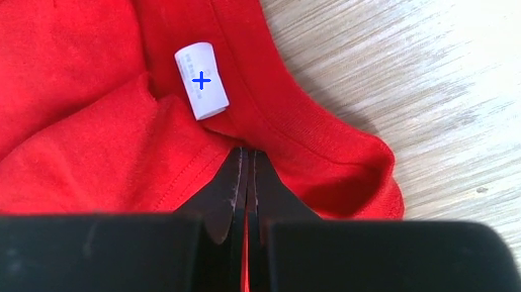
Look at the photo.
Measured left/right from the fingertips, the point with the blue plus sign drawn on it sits 1.7 centimetres to the left.
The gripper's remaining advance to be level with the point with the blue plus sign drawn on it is 2.0 centimetres.
